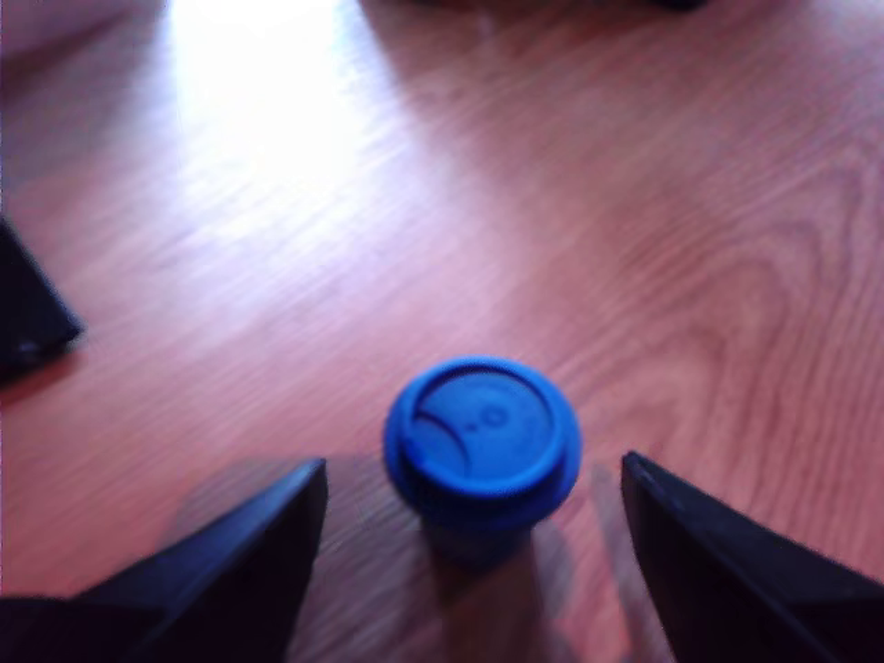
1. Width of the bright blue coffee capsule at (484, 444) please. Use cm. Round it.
Approx. 3cm
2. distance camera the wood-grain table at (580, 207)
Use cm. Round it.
Approx. 21cm
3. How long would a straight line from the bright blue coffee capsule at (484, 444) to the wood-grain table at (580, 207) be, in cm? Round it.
Approx. 13cm
